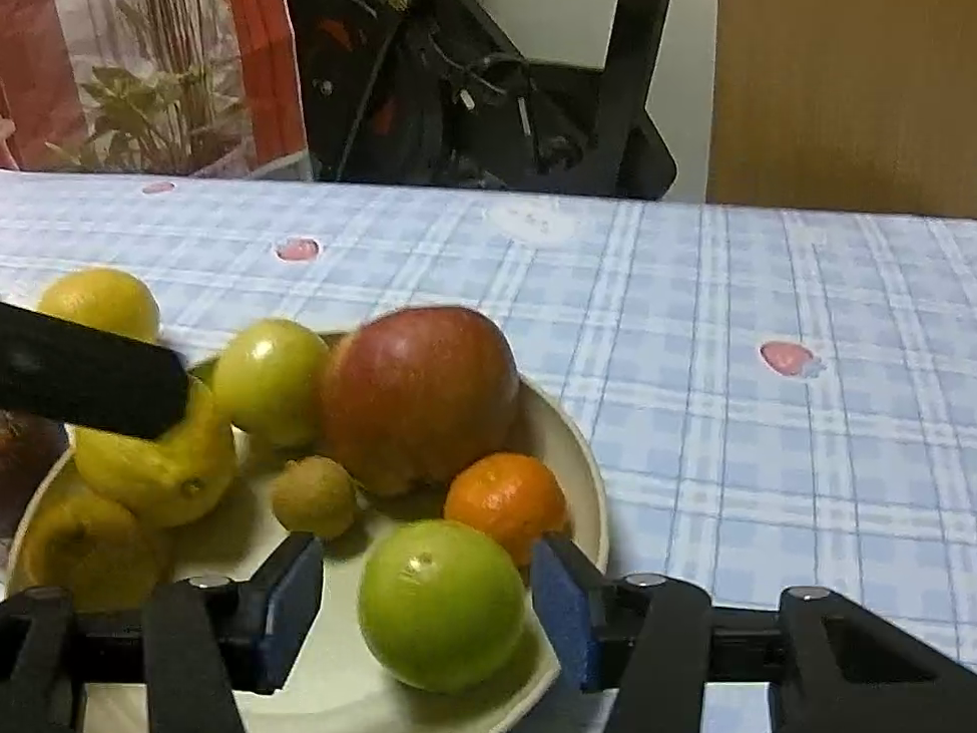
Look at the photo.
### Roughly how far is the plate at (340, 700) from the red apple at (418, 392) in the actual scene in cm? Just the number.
9.4

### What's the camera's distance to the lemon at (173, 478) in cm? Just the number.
22.1

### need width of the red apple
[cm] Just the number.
6.4

